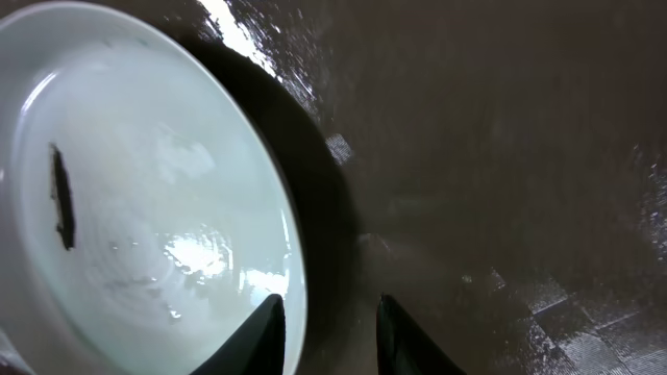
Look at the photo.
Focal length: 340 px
What's farther from the viewpoint: the point at (x=496, y=347) or the point at (x=41, y=69)? Answer in JSON.

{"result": "point at (x=41, y=69)"}

What's the depth of the point at (x=83, y=188) in this frame, in millimetres? Answer in JSON.

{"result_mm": 153}

Is the point at (x=148, y=217) nearer to the camera than the point at (x=258, y=321), or the other way round? Answer in JSON.

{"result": "point at (x=258, y=321)"}

Distance from the point at (x=258, y=321) to the point at (x=253, y=116), in millimetres? Answer in JSON.

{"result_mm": 75}

Camera distance of the point at (x=343, y=119), in millimetres? Answer in JSON.

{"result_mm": 116}

